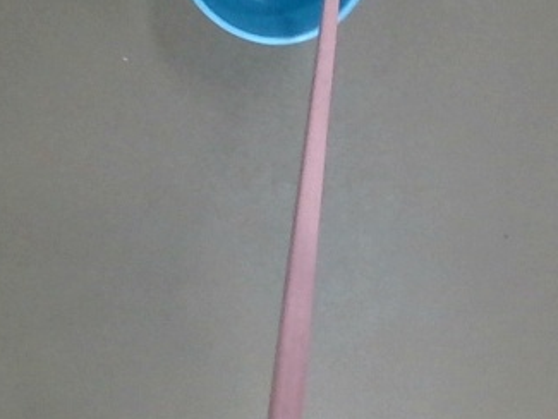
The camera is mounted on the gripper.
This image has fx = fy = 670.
What is the depth value of the spot at [357, 179], in centimeters?
Roughly 41.9 cm

What is the depth value of the spot at [91, 153], in centimeters?
Roughly 39.4 cm

What is the depth value of the spot at [117, 28], in centimeters?
Roughly 36.5 cm

What is the depth value of the spot at [256, 328], in centimeters?
Roughly 46.2 cm

